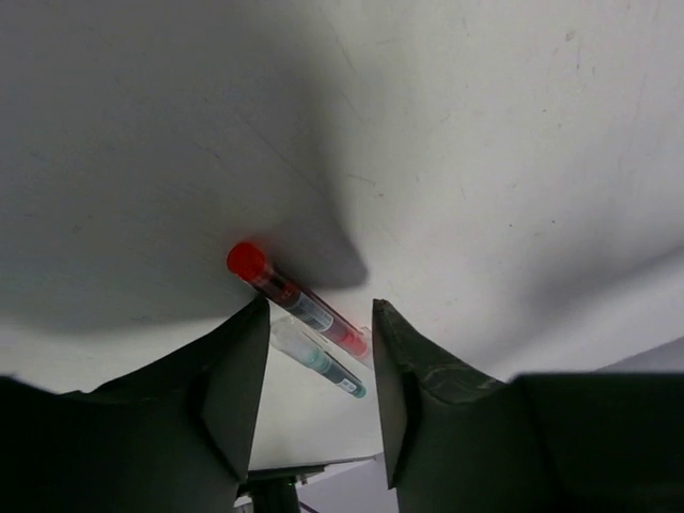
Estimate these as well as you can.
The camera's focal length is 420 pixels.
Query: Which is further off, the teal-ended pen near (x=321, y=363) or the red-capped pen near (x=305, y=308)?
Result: teal-ended pen
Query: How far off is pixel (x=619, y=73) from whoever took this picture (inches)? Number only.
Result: 3.9
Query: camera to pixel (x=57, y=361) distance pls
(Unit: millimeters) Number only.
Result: 141
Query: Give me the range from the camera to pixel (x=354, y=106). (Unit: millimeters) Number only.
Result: 86
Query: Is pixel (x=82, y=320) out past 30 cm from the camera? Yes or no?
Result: No.
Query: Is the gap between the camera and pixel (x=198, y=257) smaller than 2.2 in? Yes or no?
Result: No.
